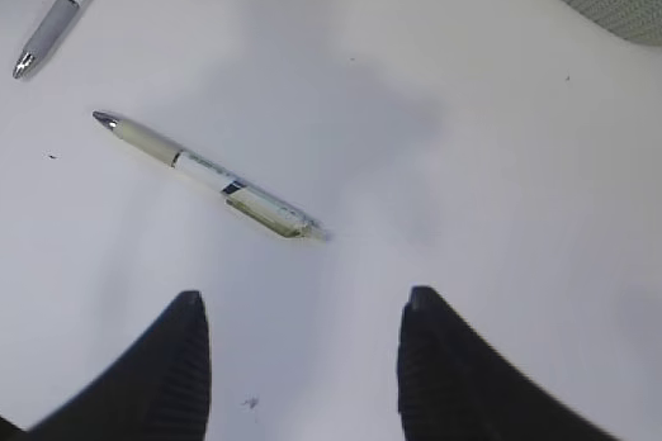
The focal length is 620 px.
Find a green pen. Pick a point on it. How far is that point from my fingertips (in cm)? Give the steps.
Where the fingertips would meet: pixel (301, 305), depth ≈ 12.1 cm
Green pen: pixel (207, 174), depth ≈ 35.0 cm
Ahead = object depth - fingertip depth = 35.0 - 12.1 = 22.9 cm
Right of the fingertips ≈ -5.5 cm
Down from the fingertips ≈ -2.6 cm
Straight-line distance = √(ahead² + right² + down²) = √(22.9² + (-5.5)² + (-2.6)²) = 23.7 cm
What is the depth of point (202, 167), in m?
0.350
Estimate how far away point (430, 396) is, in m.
0.097
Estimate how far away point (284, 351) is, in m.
0.341
